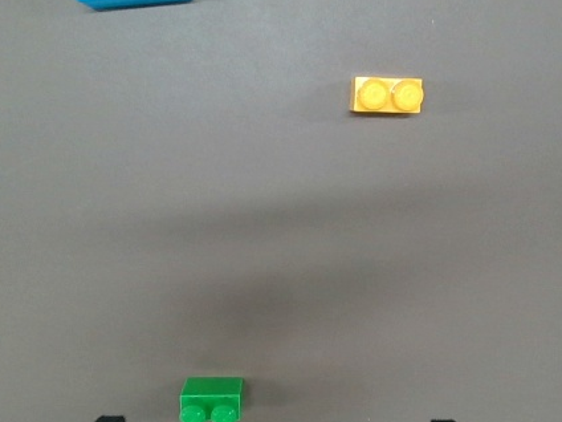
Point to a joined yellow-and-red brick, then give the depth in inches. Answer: No joined yellow-and-red brick in view, so I can't say.
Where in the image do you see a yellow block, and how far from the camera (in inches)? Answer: <387, 94>, 18.2 in
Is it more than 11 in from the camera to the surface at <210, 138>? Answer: Yes.
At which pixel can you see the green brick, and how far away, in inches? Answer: <212, 401>, 21.3 in
